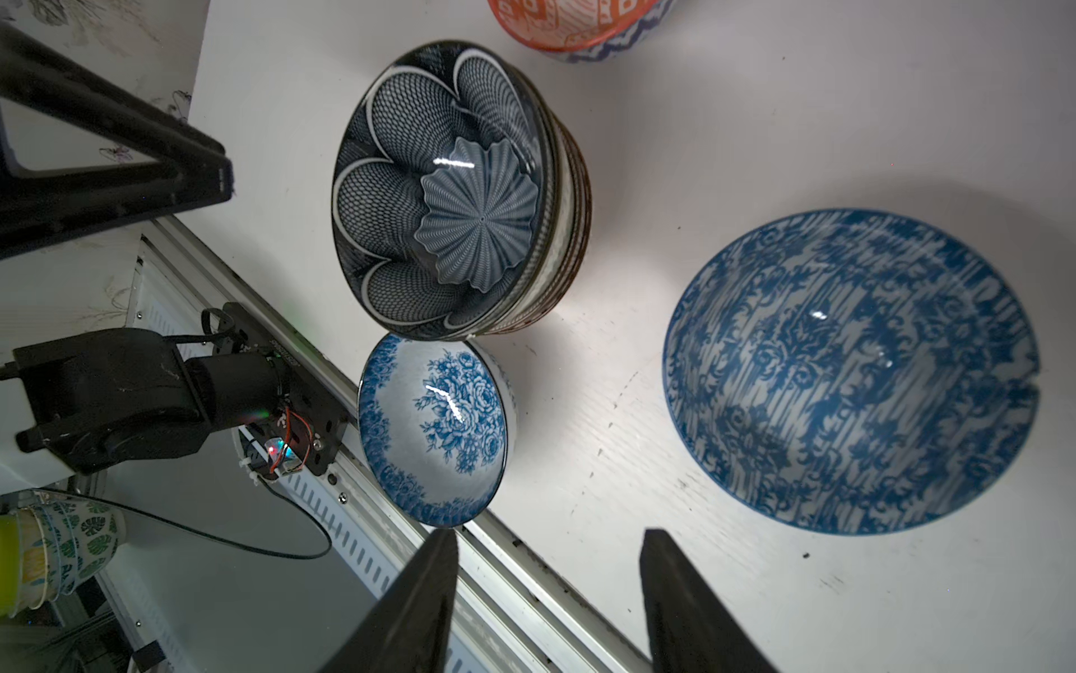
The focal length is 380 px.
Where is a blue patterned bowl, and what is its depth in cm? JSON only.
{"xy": [457, 202], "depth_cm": 20.2}
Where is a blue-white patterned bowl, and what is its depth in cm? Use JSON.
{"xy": [853, 354], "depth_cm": 17.7}
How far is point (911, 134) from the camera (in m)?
0.173
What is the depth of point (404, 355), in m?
0.255
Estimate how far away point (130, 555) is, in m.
0.546
